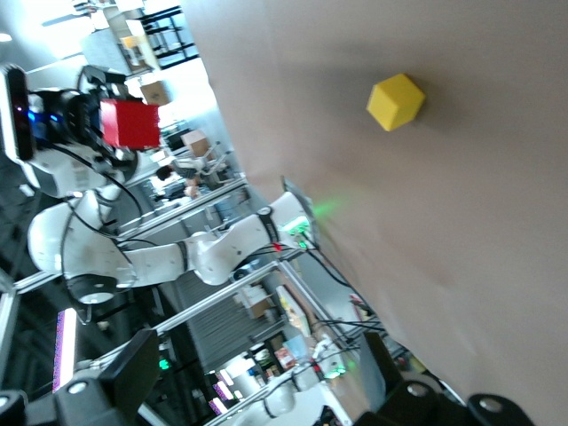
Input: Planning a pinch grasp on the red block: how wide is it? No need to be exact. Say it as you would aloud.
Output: six centimetres
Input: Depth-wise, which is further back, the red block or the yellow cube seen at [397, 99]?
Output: the yellow cube
